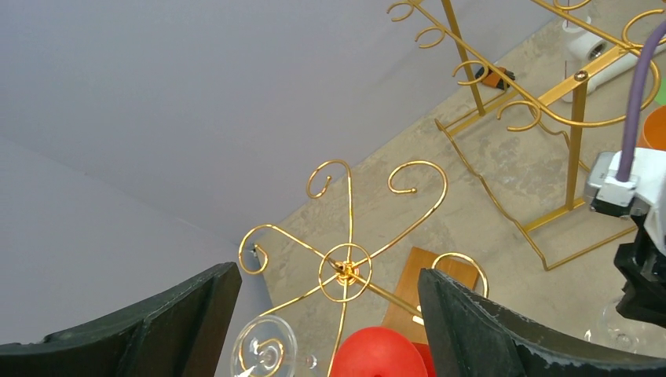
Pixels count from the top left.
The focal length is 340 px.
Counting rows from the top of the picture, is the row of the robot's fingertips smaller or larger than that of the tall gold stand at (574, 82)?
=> larger
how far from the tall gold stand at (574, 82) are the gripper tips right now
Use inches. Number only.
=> 11.0
